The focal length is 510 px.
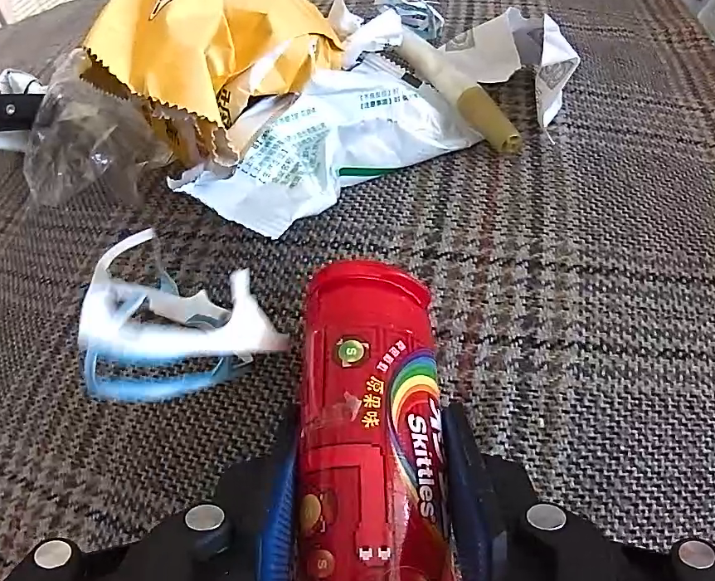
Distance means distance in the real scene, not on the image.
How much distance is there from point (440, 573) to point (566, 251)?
4.17 inches

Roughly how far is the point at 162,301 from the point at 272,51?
8.3 centimetres

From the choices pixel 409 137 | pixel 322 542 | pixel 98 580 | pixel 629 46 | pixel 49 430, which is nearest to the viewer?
pixel 98 580

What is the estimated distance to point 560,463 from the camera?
114mm

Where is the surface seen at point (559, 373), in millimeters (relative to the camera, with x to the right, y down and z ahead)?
(54, 22, 128)

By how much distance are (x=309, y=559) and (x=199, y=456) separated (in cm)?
5.5

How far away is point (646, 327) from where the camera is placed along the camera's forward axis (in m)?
0.131

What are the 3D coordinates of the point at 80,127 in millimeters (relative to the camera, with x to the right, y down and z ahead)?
(-118, -69, 187)

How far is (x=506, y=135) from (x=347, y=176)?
5.9cm

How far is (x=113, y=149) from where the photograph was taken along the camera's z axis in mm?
179

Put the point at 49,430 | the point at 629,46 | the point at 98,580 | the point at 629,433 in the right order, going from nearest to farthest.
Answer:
the point at 98,580
the point at 629,433
the point at 49,430
the point at 629,46

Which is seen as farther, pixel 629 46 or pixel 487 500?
pixel 629 46

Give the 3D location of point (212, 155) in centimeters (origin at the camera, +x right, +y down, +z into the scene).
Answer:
(-3.9, -3.6, 12.9)

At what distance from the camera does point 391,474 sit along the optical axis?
0.093 m

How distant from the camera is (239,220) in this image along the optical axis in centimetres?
12.4

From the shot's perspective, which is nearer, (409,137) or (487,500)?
(487,500)

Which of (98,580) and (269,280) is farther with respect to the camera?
(269,280)

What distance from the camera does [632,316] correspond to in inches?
5.29

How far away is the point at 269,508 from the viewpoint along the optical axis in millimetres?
81

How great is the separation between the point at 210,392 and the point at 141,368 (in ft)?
0.087

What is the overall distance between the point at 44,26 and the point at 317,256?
51.4cm

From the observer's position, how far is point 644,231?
0.152m

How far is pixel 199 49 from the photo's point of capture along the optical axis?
12.0cm
